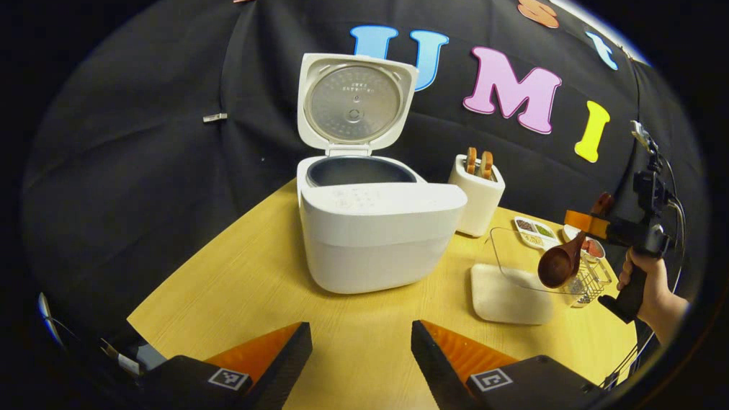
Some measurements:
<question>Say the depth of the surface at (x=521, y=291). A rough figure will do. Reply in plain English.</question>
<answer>The camera sees the surface at (x=521, y=291) at a depth of 0.36 metres.</answer>
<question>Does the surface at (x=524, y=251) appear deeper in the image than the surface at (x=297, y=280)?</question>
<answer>yep</answer>
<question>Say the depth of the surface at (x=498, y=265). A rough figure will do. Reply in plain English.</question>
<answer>The camera sees the surface at (x=498, y=265) at a depth of 0.44 metres.</answer>
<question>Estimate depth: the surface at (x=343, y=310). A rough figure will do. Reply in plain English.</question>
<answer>From the lens, the surface at (x=343, y=310) is about 0.33 metres away.</answer>
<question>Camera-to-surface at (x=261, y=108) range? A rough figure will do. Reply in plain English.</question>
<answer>The camera sees the surface at (x=261, y=108) at a depth of 0.74 metres.</answer>
